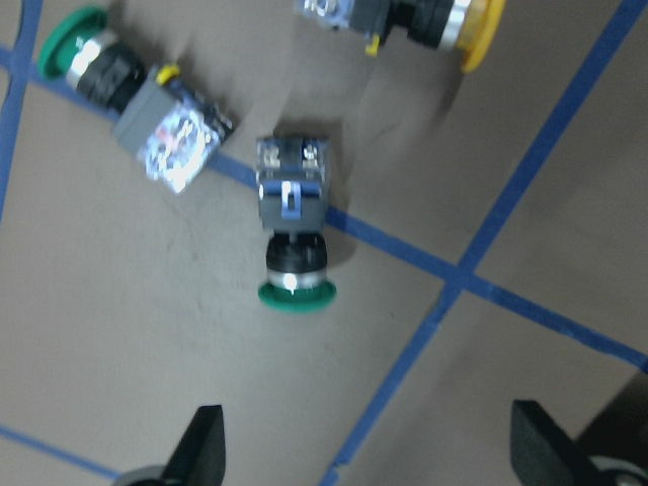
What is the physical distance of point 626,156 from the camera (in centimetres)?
21.9

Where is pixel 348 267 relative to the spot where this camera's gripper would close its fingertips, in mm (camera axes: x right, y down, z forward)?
(-1, -45, 92)

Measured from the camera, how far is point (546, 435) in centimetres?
12.1

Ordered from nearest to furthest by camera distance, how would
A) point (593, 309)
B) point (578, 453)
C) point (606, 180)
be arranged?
point (578, 453)
point (606, 180)
point (593, 309)

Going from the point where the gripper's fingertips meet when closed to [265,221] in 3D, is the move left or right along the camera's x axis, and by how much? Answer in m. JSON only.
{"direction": "left", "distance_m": 0.039}

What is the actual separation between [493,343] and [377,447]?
102mm

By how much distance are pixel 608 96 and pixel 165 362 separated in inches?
10.80

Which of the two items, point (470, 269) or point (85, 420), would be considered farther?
point (85, 420)

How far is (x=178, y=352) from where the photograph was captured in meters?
0.282

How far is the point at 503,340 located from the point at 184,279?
18.1 cm

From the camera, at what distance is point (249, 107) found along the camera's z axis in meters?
0.224

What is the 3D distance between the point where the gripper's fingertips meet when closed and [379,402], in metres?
0.132

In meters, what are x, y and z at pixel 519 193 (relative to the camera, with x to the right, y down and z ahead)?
(0.095, -0.025, 0.230)

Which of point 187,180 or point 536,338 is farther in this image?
point 536,338

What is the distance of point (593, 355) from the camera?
26.1 centimetres

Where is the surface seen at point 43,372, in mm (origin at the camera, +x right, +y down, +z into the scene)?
(-179, 80, 295)

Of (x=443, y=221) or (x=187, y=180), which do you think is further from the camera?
(x=443, y=221)

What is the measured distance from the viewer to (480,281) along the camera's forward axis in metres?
0.250

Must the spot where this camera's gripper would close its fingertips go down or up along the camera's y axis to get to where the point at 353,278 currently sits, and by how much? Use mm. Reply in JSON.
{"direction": "up", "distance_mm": 39}

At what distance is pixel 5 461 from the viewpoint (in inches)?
12.92

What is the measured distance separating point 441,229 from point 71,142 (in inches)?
7.59

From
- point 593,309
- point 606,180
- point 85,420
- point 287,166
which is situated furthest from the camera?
point 85,420

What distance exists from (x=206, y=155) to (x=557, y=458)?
0.169 meters

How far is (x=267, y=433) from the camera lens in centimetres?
30.2

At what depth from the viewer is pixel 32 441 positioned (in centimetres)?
31.9

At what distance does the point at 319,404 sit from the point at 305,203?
146 mm

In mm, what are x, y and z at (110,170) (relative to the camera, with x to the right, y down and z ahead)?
(-111, -38, 241)
